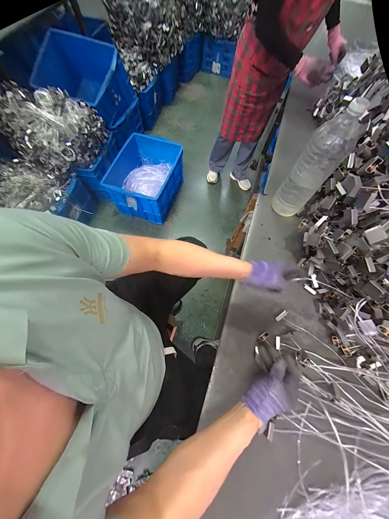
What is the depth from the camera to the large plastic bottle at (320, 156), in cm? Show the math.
Edge pixels: (368, 100), (273, 211)
Real size across the line of sight ≈ 40.6 cm
Size in the image = √((368 - 273)² + (211 - 100)²) = 146 px
Focal length ≈ 180 px
Depth = focal length · real size / size in the image = 180 · 40.6 / 146 = 50.1 cm
